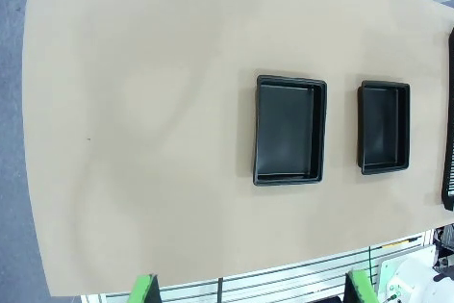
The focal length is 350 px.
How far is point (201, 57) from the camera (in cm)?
55.2
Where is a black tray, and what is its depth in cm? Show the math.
Location: (291, 104)
Opposite edges: (256, 130), (323, 133)
Span in pixels = sqrt((323 - 256)^2 + (133 - 130)^2) = 67 px
True span: about 12.7 cm
Depth = focal length * true span / span in pixels = 350 * 12.7 / 67 = 66.3 cm
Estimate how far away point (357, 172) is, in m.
0.709
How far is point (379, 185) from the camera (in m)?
0.737
